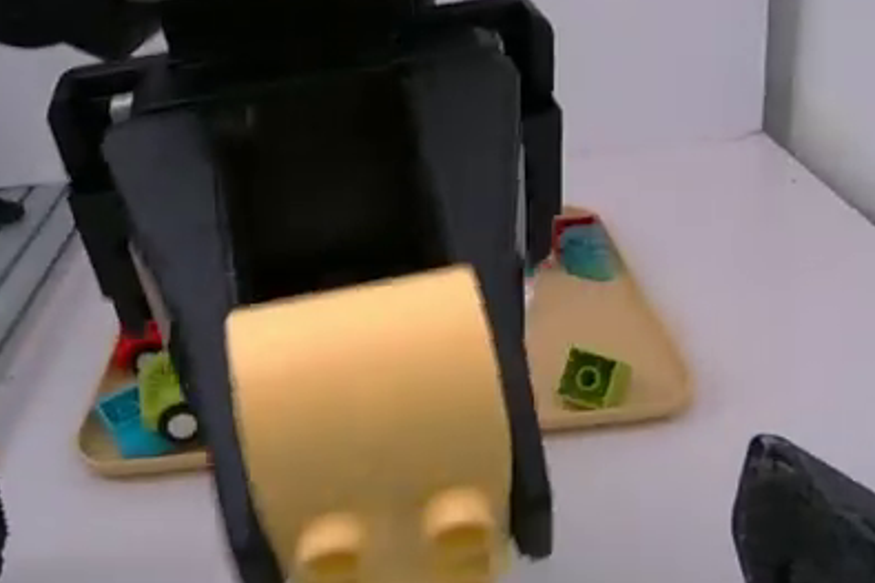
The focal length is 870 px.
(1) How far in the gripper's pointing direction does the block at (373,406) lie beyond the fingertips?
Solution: That'd be 1.2cm.
